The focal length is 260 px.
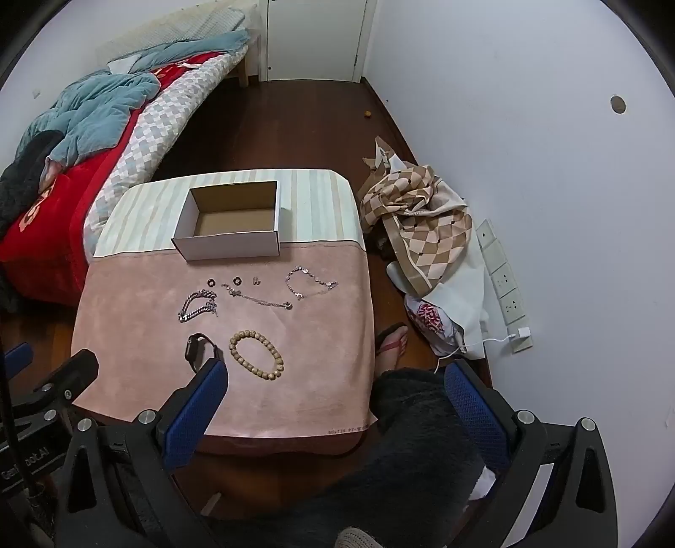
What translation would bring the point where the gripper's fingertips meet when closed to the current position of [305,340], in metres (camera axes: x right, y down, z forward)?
(-0.047, 0.045, 0.257)

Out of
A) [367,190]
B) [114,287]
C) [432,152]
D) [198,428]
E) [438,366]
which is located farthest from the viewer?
[432,152]

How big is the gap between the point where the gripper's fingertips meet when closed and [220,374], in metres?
0.059

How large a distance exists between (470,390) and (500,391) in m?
0.850

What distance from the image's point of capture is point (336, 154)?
129.3 centimetres

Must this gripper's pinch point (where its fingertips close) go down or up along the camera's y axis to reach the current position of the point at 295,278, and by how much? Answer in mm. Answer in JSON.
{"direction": "up", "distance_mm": 50}

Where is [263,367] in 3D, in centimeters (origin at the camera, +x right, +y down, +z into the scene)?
(-10.6, 11.9, 35.8)

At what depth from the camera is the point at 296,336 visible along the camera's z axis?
0.386m

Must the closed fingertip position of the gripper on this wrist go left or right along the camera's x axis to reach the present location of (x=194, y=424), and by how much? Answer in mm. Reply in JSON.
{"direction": "left", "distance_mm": 50}

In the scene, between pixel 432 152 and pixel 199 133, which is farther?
pixel 199 133

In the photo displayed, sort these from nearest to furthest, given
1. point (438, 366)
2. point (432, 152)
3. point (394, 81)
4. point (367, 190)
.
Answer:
point (438, 366), point (367, 190), point (432, 152), point (394, 81)

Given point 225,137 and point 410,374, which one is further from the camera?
point 225,137

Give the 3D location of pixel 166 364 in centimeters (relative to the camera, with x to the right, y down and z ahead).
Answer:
(-26.7, 12.4, 33.5)

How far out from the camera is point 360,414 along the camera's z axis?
34.7cm

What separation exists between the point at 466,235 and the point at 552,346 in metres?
0.436

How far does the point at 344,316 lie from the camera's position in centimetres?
41.0

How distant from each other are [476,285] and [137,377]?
0.917 meters

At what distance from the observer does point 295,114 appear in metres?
1.470

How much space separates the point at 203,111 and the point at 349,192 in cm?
177.2

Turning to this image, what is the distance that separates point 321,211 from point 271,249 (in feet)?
0.450

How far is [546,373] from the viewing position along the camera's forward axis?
0.511 metres

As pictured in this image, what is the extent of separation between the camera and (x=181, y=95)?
2.350ft

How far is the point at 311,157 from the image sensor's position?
49.49 inches

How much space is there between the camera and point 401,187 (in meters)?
0.793

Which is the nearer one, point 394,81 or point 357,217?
point 357,217

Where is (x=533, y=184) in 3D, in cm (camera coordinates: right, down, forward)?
(54.9, -28.2, 52.4)

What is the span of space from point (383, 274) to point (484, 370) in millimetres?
520
